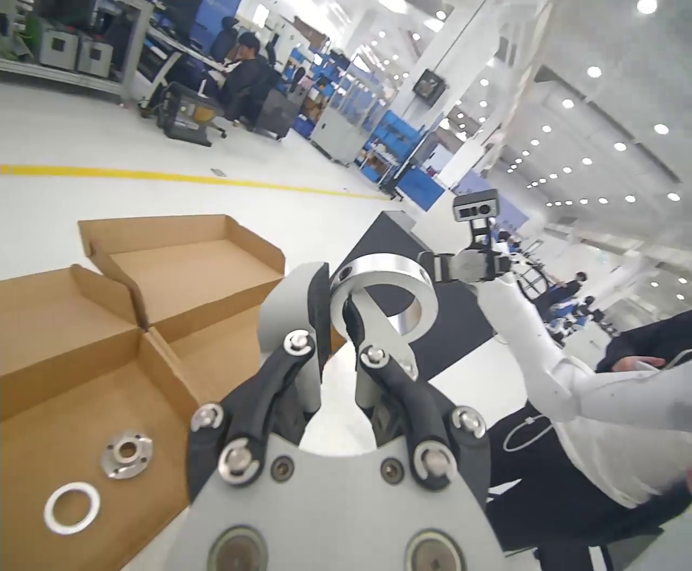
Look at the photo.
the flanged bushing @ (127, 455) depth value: 0.30 m
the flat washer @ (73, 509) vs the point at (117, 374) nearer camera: the flat washer @ (73, 509)
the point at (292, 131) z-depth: 5.56 m
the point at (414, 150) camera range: 5.64 m
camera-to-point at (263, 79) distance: 3.48 m
